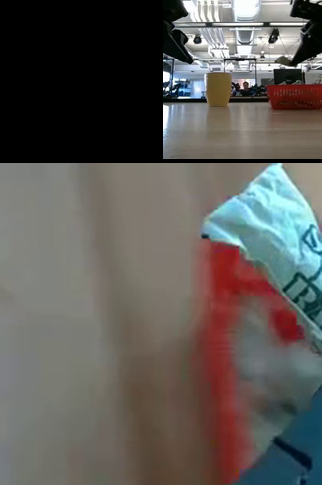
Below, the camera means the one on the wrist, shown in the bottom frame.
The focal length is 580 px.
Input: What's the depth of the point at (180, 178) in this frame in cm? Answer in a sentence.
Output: From the viewpoint of this photo, the point at (180, 178) is 23.4cm away.
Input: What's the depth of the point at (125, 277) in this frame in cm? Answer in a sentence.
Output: From the viewpoint of this photo, the point at (125, 277) is 21.7cm away.
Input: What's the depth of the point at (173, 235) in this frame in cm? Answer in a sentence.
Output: From the viewpoint of this photo, the point at (173, 235) is 22.6cm away.
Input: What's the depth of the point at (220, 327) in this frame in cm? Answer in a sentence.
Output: From the viewpoint of this photo, the point at (220, 327) is 18.1cm away.
